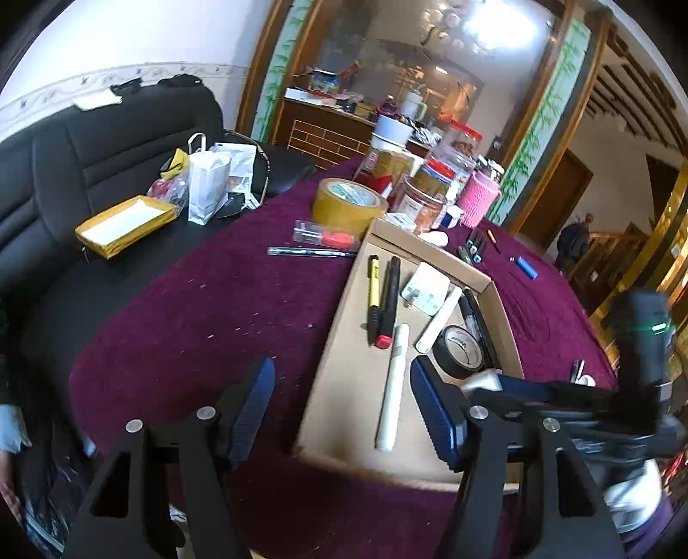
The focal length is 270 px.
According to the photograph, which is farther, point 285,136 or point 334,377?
point 285,136

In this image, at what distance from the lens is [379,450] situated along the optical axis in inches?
6.72

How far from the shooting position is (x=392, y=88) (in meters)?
1.16

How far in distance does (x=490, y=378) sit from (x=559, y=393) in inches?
2.76

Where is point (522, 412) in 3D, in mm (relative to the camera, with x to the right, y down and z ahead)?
(114, 78, 126)

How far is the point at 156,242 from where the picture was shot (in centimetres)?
66.6

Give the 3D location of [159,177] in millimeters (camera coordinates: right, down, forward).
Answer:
(-728, -447, 797)

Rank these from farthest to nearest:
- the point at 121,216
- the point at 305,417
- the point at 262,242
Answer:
the point at 121,216, the point at 262,242, the point at 305,417

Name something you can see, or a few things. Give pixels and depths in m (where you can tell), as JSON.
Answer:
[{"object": "pink cup", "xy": [477, 202], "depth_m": 0.575}, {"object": "yellow pen", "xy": [373, 288], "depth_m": 0.290}, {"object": "white marker", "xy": [393, 387], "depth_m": 0.206}, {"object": "yellow tape roll", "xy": [348, 202]}, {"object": "black tape roll", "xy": [459, 353]}, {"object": "blue lighter", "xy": [526, 267], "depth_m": 0.572}]

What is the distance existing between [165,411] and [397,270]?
0.936 ft

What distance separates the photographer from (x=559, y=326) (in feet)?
1.43

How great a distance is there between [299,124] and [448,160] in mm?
1067

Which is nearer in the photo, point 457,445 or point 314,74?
point 457,445

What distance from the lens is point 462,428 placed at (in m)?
0.07

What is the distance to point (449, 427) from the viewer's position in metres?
0.07

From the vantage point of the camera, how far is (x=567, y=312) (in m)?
0.52

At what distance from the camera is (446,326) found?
29.6cm

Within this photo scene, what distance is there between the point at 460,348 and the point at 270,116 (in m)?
1.64
